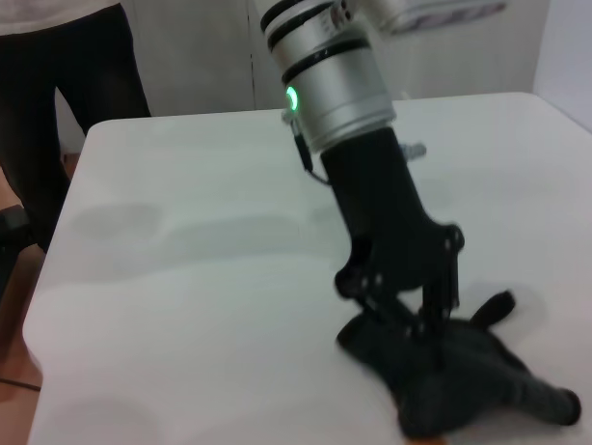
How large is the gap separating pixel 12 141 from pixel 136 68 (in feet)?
1.036

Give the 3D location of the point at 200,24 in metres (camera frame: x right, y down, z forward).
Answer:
(-0.256, -0.529, 1.580)

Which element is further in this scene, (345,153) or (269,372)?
(269,372)

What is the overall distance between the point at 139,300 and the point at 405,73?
3.632ft

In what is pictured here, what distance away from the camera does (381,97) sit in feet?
1.068

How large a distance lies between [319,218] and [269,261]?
0.078m

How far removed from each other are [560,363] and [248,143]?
40.9 centimetres

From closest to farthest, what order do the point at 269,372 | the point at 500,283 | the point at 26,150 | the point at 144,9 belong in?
1. the point at 269,372
2. the point at 500,283
3. the point at 26,150
4. the point at 144,9

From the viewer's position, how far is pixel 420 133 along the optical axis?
686 mm

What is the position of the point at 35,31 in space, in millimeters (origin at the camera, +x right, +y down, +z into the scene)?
(-507, -371, 1156)

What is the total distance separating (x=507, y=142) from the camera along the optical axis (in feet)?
2.184

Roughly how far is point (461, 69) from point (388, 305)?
0.957 meters

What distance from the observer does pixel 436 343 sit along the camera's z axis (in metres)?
0.324

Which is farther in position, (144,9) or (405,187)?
(144,9)

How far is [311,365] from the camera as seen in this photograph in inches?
15.23

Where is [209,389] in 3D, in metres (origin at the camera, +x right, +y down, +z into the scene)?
(-0.055, 0.106, 0.372)

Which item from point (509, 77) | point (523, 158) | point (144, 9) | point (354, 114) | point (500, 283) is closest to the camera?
point (354, 114)

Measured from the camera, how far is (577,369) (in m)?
0.384

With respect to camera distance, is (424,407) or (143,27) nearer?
(424,407)

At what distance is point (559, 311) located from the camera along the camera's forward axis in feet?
1.411

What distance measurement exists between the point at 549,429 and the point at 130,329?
28.1 cm

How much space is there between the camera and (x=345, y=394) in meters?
0.367

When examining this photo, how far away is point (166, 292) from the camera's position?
45.1 cm
